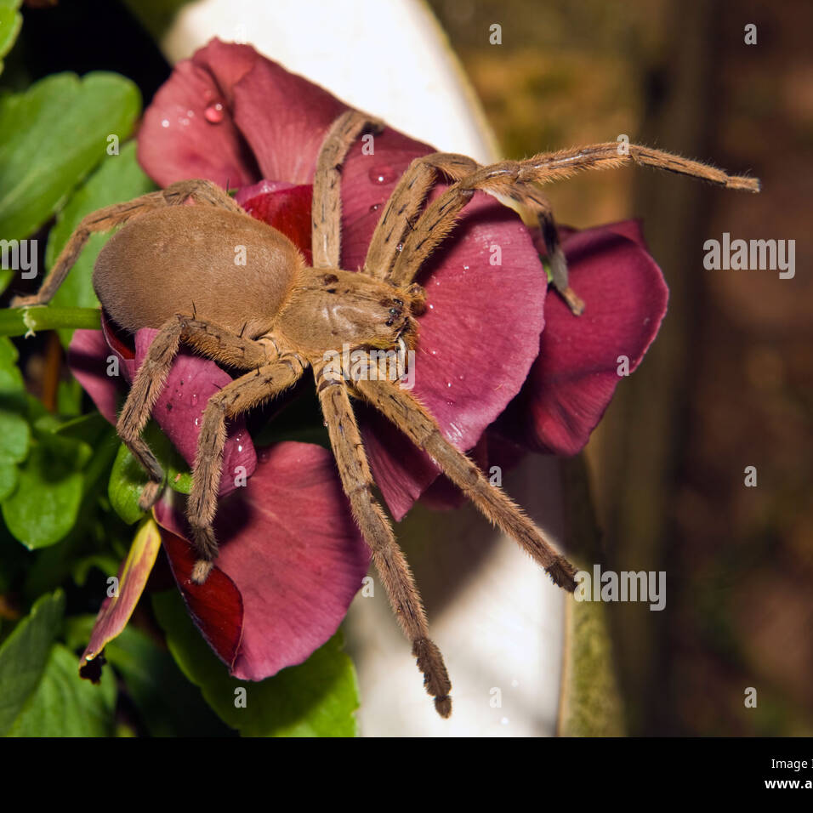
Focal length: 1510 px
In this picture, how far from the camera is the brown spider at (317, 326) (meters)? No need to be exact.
0.16 meters.
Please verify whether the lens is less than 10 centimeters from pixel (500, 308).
No.
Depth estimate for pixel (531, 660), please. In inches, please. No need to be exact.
6 inches.
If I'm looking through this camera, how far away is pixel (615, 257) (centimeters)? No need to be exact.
15 centimeters.
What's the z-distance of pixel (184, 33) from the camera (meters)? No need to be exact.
0.17 meters.
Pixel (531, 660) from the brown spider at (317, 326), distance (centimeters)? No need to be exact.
4 centimeters.
